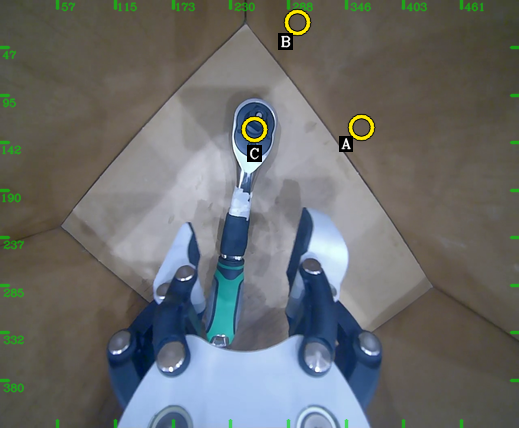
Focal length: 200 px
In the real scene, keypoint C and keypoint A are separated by 6.6 cm, point to point.
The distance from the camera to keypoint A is 11.4 cm.
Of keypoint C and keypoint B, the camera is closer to keypoint B.
